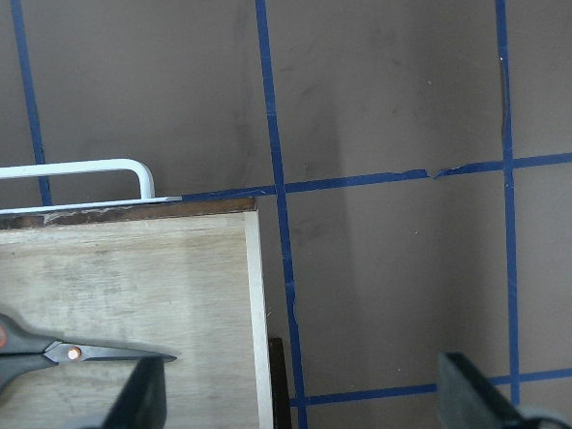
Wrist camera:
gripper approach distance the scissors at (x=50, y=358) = 185 millimetres
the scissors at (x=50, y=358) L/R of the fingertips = left
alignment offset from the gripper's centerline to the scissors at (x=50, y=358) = left: 181 millimetres, then down: 85 millimetres
